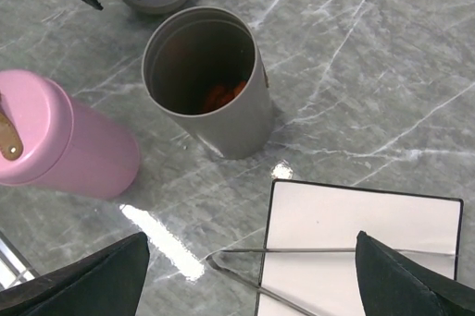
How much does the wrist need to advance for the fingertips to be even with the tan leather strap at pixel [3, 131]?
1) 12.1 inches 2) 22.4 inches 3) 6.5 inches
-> 3
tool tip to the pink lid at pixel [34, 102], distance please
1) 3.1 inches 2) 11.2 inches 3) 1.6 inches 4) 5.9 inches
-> 2
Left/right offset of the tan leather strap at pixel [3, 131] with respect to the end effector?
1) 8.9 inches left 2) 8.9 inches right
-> 1
